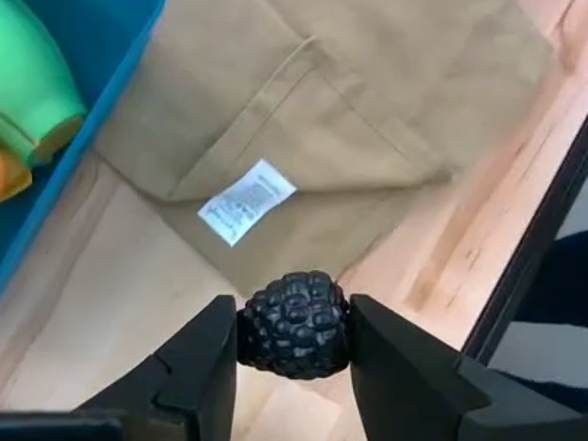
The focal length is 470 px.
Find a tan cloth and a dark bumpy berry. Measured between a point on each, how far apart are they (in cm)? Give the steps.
Tan cloth: pixel (349, 75), depth: about 25.2 cm
Dark bumpy berry: pixel (294, 314), depth: about 10.0 cm
Difference across the image: about 11.1 cm
Depth difference = 25.2 - 10.0 = 15.2 cm
Distance = sqrt(difference across the image^2 + depth difference^2) = sqrt(11.1^2 + 15.2^2) = 18.8 cm
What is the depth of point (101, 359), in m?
0.24
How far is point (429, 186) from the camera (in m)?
0.27
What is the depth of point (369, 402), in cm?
9.0
